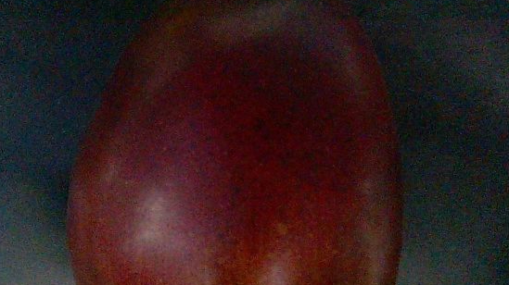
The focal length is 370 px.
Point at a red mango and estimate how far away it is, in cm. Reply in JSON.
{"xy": [233, 212], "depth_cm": 6.0}
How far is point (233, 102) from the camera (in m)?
0.061
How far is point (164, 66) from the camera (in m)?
0.065
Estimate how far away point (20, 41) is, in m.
0.107
